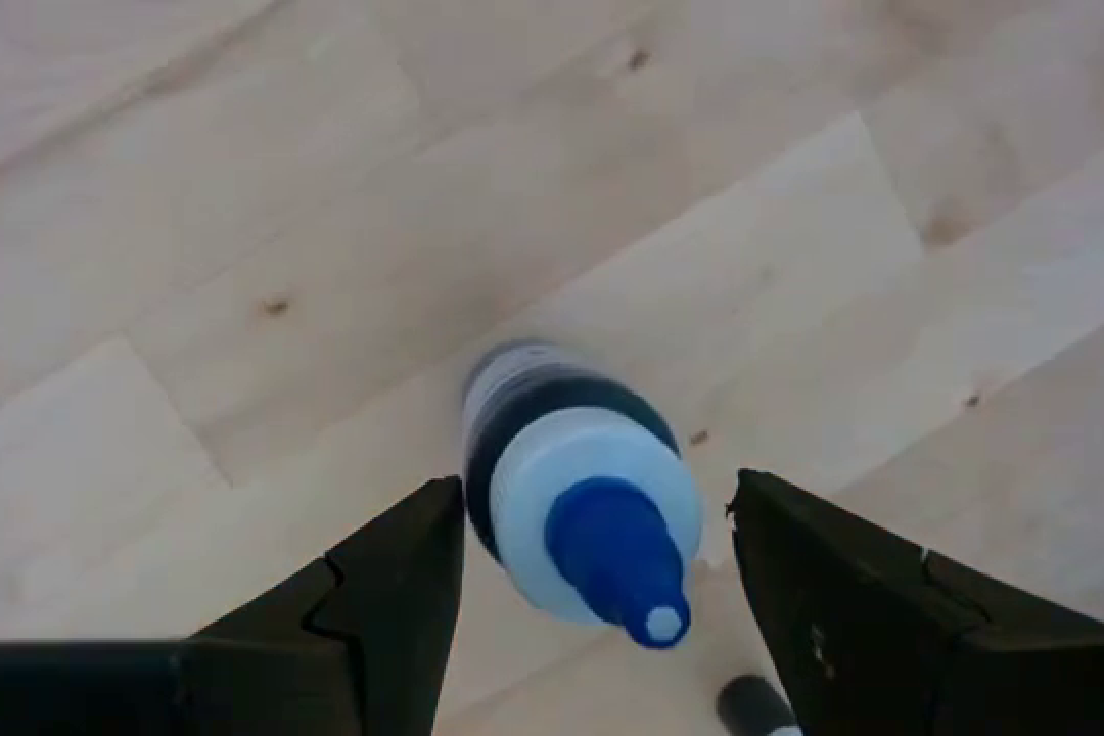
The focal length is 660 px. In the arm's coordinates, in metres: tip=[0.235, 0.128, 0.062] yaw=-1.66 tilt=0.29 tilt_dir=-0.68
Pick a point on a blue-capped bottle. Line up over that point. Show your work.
Blue-capped bottle: at (579, 501)
Where the gripper would land: (594, 489)
Gap right in the image ≈ -0.008 m
Gap up in the image ≈ 0.005 m
Image right, in the arm's axes = (cos(yaw), sin(yaw)) = (cos(-1.66), sin(-1.66)) = (-0.089, -0.996)
Image up, in the arm's axes = (-sin(yaw), cos(yaw)) = (0.996, -0.089)
Move = gap right × image right + gap up × image up = -0.008 × (-0.089, -0.996) + 0.005 × (0.996, -0.089) = (0.006, 0.008) m
Goal = tip + move = (0.235, 0.128) + (0.006, 0.008) = (0.241, 0.136) m
Length of the move = √(0.006² + 0.008²) = 0.010 m
Lined up already (within 0.02 m)? 0.010 < 0.02, so yes
